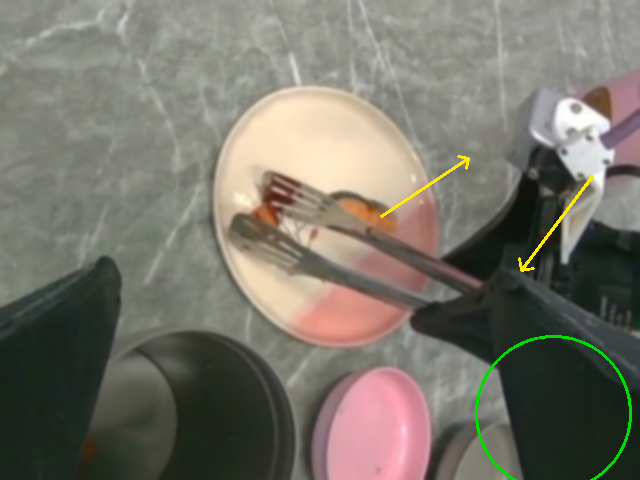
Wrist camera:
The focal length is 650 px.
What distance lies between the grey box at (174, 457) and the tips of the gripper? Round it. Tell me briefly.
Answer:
The gap between the jaw tips and the grey box at (174, 457) is about 31 cm.
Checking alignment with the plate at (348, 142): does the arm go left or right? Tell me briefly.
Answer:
To bring the tool in line with the plate at (348, 142), nudge it right.
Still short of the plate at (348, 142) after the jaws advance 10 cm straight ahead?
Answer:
Yes.
